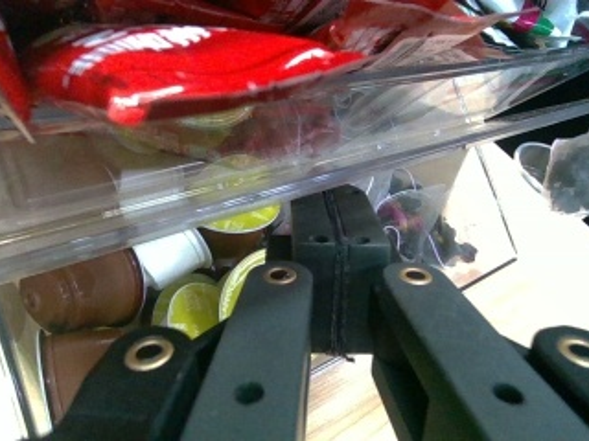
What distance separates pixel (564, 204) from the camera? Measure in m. About 0.190 metres.
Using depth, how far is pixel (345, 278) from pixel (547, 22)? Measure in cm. About 13.2 centimetres.
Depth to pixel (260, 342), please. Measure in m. About 0.060 metres.
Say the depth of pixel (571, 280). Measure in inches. About 13.9 inches.
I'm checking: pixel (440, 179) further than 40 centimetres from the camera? No.
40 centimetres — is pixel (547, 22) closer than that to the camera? Yes.
